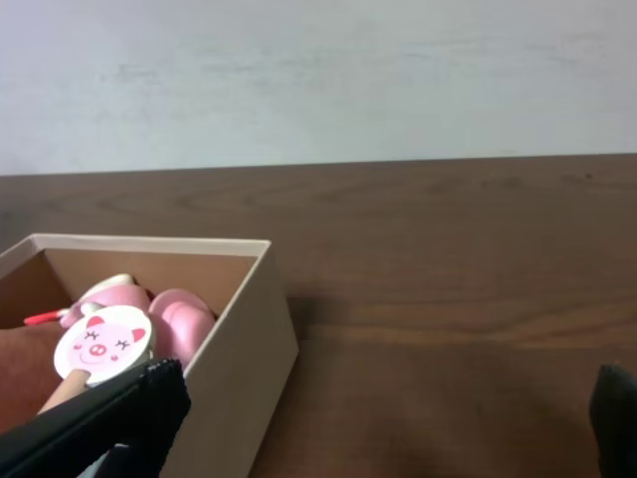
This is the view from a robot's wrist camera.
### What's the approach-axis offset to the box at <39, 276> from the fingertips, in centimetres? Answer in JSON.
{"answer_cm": 18.9}

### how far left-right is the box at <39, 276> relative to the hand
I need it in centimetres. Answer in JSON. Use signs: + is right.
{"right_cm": -24.4}

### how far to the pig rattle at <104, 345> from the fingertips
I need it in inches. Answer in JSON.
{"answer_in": 8.7}

